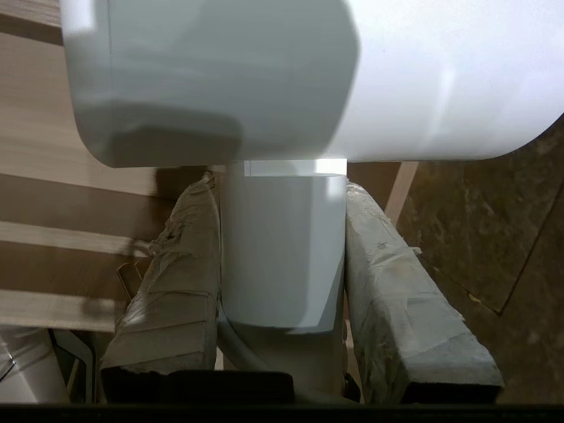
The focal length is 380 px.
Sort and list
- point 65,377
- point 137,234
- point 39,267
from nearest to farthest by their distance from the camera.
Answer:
point 39,267 < point 137,234 < point 65,377

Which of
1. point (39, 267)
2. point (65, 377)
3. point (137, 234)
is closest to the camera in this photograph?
point (39, 267)

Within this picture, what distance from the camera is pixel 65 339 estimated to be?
53.3 cm

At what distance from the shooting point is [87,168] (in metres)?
0.411

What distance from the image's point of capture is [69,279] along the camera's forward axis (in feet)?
0.945

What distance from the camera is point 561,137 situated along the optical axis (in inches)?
14.01

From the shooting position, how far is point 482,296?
0.412 metres

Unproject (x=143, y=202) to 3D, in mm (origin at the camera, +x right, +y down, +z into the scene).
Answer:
(-158, -10, 421)

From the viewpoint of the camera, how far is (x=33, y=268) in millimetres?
288

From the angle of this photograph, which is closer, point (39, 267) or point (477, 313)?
point (39, 267)

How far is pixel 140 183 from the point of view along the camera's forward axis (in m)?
0.432

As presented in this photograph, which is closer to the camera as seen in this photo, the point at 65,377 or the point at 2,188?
the point at 2,188

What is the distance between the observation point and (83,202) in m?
0.384

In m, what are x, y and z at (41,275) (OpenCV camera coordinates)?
(-0.190, 0.050, 0.283)

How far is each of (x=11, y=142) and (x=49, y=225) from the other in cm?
11.9

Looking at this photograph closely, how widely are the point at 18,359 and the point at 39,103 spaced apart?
13.35 inches

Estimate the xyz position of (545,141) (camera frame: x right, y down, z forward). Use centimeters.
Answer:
(24.1, -6.4, 36.9)

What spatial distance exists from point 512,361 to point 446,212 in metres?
0.176

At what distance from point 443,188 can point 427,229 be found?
0.055 m

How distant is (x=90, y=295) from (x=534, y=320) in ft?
1.253

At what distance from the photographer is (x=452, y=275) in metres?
0.456

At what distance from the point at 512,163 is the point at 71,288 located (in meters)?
0.425

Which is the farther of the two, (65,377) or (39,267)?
(65,377)
